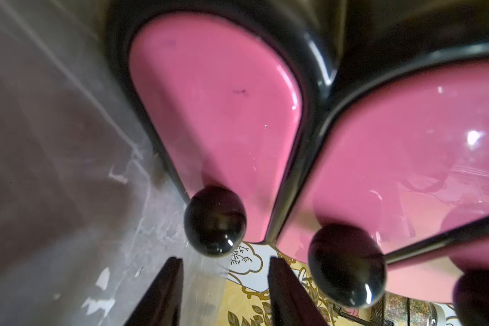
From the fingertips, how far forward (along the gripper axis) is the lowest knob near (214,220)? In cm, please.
1.5

